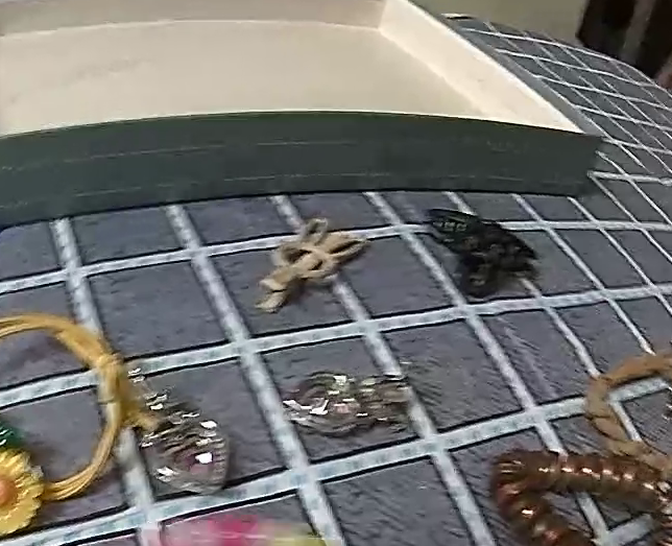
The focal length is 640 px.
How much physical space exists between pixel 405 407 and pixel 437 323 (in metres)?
0.040

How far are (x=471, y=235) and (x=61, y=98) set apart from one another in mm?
182

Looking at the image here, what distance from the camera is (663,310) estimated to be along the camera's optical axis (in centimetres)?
26.0

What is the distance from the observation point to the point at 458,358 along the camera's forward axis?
0.196 meters

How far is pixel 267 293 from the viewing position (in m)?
0.196

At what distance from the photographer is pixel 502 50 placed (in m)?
0.500

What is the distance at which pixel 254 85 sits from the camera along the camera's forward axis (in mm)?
309

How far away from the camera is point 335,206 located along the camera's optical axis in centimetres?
24.4

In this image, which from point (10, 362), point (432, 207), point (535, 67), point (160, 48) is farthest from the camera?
point (535, 67)

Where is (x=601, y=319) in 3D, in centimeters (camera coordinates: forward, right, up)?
(23.7, 10.4, -1.1)

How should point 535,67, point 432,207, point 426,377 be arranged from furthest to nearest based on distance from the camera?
1. point 535,67
2. point 432,207
3. point 426,377

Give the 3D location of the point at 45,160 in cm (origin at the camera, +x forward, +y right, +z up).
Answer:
(18.8, -8.7, 4.0)

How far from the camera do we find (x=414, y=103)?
338 millimetres

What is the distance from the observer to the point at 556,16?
122.9 cm

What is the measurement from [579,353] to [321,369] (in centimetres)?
9.9

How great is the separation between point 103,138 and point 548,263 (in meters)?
0.172

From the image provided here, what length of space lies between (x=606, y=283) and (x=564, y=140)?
0.067 m

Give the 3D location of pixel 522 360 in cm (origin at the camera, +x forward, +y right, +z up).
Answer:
(20.4, 6.1, -2.5)

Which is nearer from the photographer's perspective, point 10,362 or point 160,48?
point 10,362

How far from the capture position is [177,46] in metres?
0.337

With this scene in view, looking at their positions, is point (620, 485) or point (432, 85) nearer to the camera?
point (620, 485)

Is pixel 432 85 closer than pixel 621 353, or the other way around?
pixel 621 353

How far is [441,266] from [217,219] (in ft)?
0.261
